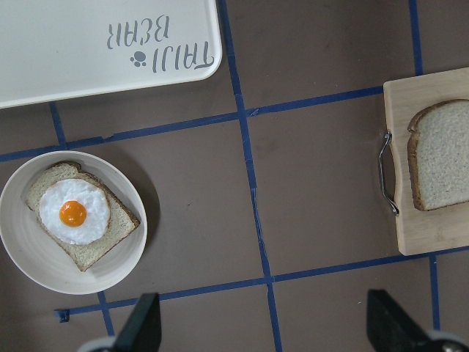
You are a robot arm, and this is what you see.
Compared to the plate at (33,251), does the bread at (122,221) lie to the left or the right in this wrist-camera image? Right
would the gripper's fingertips end up short of the bread after going 100 mm forward? Yes
